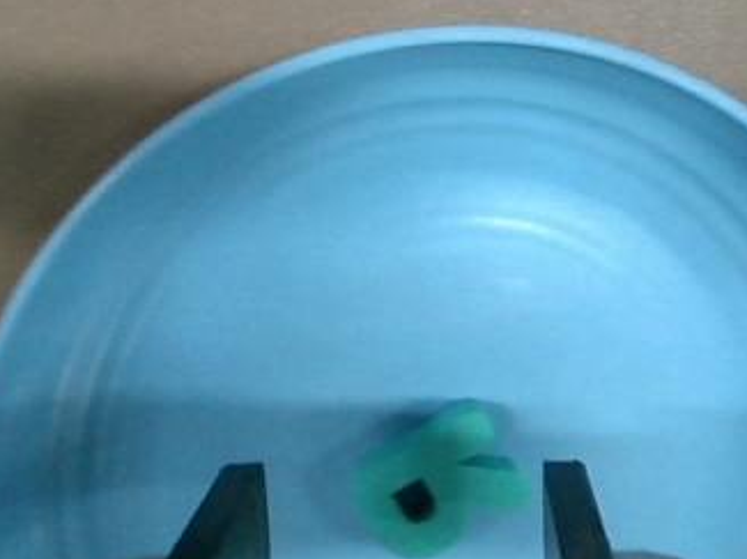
**Give me the depth of the blue plate located at (688, 221). A rough figure will do.**
188 mm

**In the tool frame, what is the left/right and up/down move toward the blue plate located at (688, 221)? A rough figure will do.**
right by 59 mm, up by 48 mm

